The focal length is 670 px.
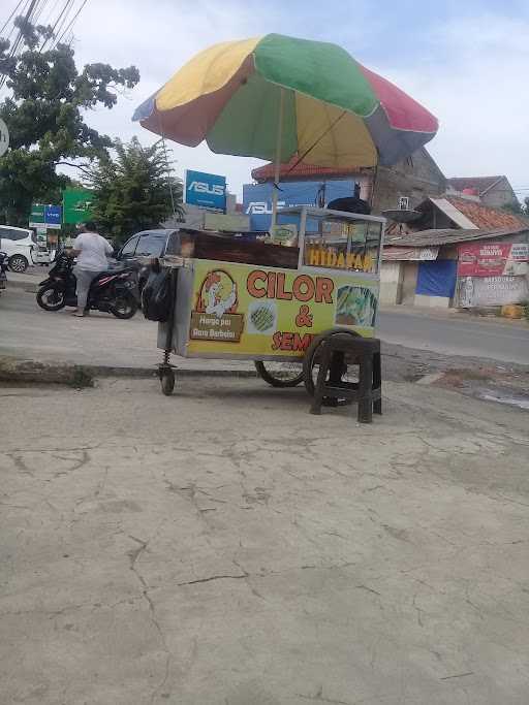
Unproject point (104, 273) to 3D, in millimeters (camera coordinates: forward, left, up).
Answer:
(11453, 2730, 1360)

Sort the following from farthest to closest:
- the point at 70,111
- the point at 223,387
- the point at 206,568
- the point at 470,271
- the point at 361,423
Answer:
the point at 470,271 > the point at 70,111 > the point at 223,387 > the point at 361,423 > the point at 206,568

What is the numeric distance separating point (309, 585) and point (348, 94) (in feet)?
12.7

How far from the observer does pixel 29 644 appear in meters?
2.24

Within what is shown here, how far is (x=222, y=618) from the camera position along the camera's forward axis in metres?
2.50

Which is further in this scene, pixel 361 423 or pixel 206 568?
pixel 361 423

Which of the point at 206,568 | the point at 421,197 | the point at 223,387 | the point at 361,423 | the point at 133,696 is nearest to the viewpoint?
the point at 133,696

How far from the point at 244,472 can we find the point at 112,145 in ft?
75.2

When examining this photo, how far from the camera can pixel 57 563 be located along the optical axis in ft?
9.15

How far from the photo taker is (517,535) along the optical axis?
3527mm

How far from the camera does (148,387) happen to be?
6.35m

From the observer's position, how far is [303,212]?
6.04 meters

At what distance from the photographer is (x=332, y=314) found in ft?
20.5

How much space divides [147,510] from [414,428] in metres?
2.94

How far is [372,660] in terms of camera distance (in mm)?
2334

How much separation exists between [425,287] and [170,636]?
99.1 ft

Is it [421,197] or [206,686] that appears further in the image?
[421,197]

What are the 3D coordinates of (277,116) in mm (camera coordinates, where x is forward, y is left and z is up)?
(7453, -144, 2633)

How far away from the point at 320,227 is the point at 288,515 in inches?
132

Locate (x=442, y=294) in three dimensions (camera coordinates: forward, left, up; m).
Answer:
(30.17, -8.03, 2.61)

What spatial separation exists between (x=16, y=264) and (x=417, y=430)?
22.5m

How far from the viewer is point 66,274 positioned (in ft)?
38.0

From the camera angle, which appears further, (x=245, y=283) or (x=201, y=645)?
(x=245, y=283)
